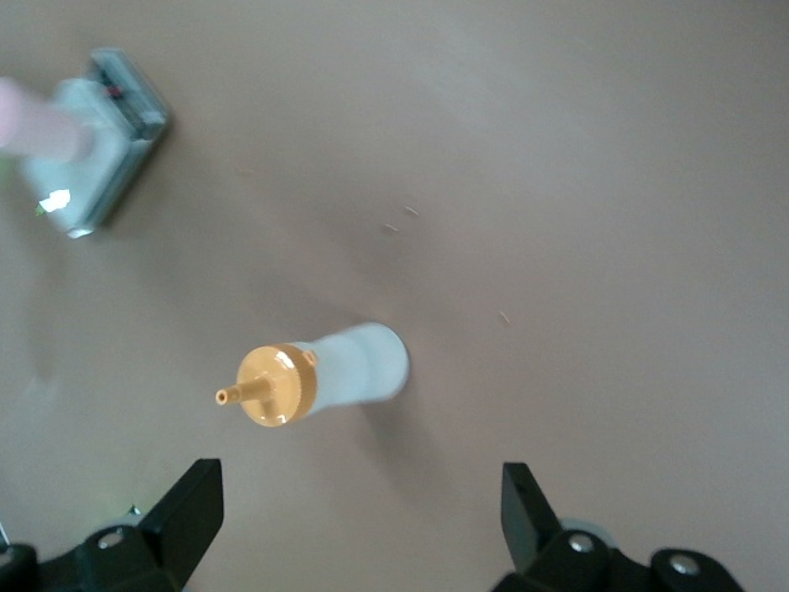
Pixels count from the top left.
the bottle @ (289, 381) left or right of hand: Left.
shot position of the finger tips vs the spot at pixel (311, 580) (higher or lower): Higher.
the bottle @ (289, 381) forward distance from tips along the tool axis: 13.7 centimetres.
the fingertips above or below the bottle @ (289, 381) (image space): Below.
